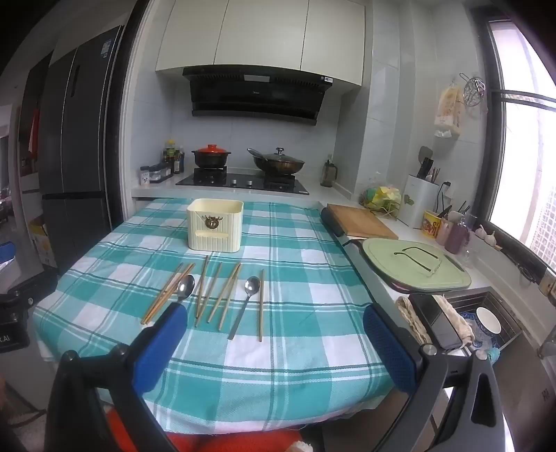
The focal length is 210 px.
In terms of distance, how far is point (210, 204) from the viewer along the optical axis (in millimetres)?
671

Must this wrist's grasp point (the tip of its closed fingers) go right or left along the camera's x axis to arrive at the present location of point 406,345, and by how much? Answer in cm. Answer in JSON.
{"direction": "right", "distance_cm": 5.7}

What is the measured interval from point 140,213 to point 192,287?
23.66 inches

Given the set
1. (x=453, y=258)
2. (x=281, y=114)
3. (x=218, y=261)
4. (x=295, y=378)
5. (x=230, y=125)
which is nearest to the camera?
(x=295, y=378)

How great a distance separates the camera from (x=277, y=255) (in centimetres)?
64.0

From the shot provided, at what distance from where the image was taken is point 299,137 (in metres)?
1.43

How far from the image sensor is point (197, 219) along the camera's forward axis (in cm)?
56.7

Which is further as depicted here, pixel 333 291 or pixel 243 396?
pixel 333 291

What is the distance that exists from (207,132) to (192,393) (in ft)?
5.15

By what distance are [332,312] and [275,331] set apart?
5.46 inches

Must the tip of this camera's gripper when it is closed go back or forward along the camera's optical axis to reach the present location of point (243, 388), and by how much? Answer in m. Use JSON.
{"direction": "forward", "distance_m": 0.136}

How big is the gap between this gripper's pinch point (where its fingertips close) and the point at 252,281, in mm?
365

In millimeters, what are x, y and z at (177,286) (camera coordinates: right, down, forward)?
(-225, 107, 452)

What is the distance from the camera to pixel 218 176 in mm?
1227

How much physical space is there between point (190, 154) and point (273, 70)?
2.849ft

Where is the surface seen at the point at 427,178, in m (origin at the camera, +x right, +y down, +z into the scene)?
(0.744, -0.302, 0.814)

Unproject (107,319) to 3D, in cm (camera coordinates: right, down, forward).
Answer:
(-33.9, 16.0, 31.4)

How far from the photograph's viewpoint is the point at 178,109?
1.26m

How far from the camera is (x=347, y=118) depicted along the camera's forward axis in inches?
47.36

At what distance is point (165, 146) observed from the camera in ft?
4.23

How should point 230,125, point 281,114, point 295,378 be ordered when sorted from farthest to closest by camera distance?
point 230,125, point 281,114, point 295,378

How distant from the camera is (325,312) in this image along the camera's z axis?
440mm

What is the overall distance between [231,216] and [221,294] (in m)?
0.22

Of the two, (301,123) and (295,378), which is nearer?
(295,378)

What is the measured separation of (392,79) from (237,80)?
935mm

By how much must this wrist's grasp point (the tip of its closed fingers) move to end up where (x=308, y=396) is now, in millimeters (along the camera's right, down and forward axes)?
(52, 208, 138)
